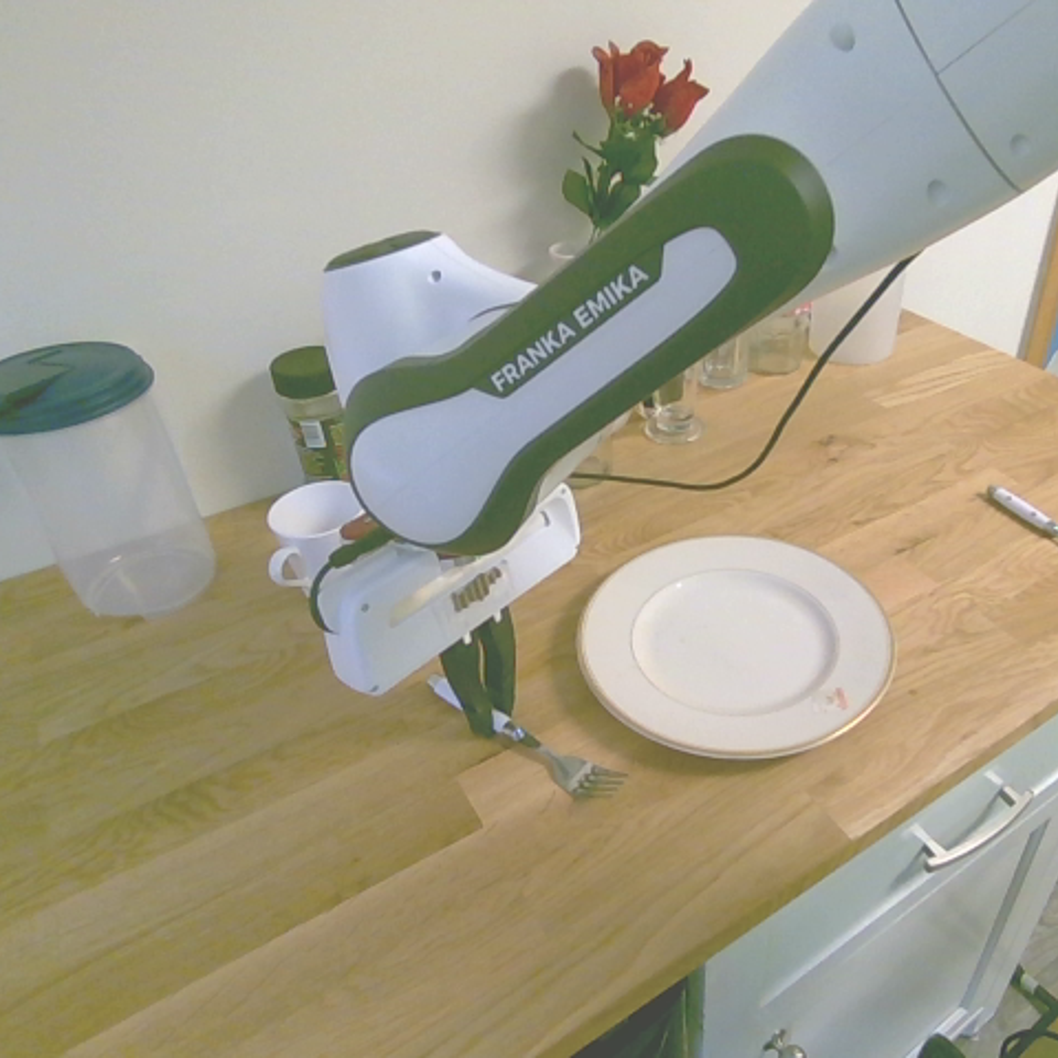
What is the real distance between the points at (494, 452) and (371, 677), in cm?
22.6
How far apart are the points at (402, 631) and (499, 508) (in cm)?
19.1
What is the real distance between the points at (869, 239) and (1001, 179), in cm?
5.2
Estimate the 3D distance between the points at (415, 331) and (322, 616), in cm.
17.6
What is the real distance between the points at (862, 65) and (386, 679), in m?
0.424
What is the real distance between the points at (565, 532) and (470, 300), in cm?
21.8
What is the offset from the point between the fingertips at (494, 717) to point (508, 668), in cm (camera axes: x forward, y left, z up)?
-1.8, -1.3, 4.0
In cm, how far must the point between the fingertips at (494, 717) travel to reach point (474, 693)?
4.7
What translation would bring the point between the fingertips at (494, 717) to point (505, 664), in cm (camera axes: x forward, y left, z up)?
-2.1, -1.2, 4.3
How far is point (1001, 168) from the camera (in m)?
0.313
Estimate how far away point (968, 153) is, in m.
0.306
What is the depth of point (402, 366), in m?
0.378
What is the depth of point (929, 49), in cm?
29.3
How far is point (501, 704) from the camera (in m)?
0.649
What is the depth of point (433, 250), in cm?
46.2
